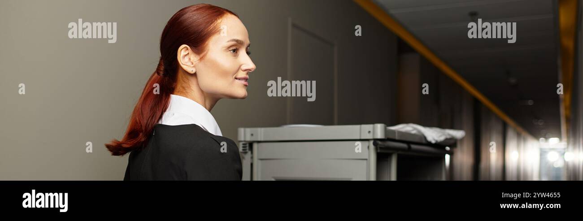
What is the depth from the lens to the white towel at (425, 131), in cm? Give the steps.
Edges: (387, 128), (462, 138)
Real size across the view ~ 35.1 cm
Size in pixels = sqrt((462 - 387)**2 + (138 - 128)**2) = 76 px
Focal length ~ 530 px
Depth = focal length * real size / size in pixels = 530 * 35.1 / 76 = 244.8 cm
